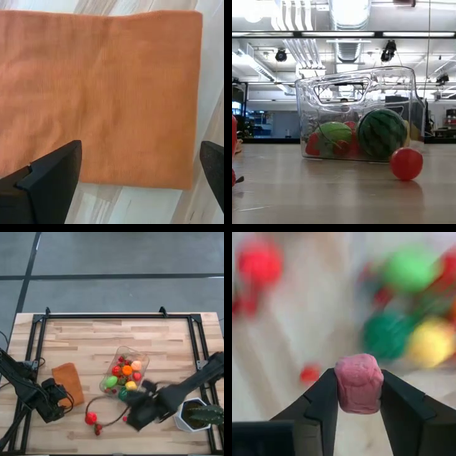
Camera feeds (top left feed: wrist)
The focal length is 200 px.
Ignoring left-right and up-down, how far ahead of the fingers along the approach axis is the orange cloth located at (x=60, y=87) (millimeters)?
About 49mm.
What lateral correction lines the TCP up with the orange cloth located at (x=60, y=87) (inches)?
Left: 2.2in.
